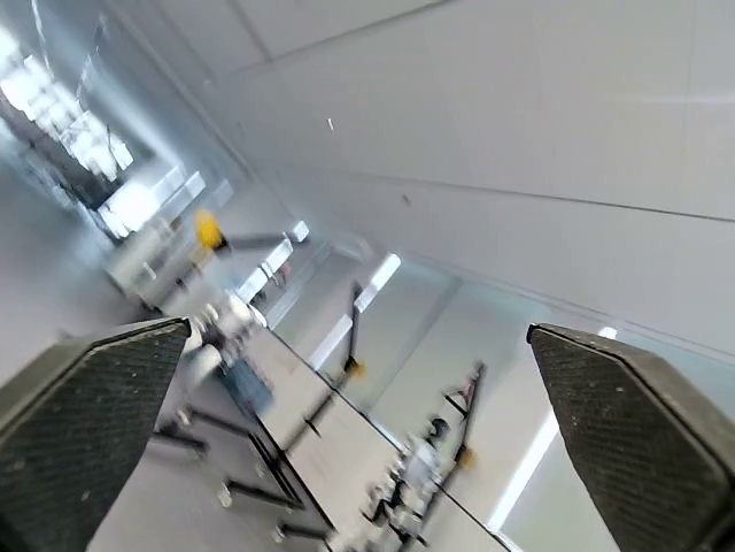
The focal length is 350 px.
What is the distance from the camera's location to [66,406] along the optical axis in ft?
0.191

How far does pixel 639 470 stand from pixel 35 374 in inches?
4.11

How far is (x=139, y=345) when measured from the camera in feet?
0.252

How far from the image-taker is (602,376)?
0.229 feet

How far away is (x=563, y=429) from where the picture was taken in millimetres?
83

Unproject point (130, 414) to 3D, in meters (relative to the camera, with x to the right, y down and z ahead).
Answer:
(-0.051, 0.024, 0.075)

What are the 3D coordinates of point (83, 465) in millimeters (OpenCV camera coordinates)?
(-51, 29, 62)

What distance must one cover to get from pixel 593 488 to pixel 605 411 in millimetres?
18

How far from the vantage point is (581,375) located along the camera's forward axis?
7.6 centimetres

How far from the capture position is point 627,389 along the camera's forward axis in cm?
6.3

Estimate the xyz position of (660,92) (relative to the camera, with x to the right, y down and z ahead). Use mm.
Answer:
(1006, -715, 1186)

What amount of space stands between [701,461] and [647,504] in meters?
0.014

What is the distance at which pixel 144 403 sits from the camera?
3.15 inches

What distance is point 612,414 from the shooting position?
6.7 centimetres

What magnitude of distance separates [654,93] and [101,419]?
1.713 metres

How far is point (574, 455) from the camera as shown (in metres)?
0.079
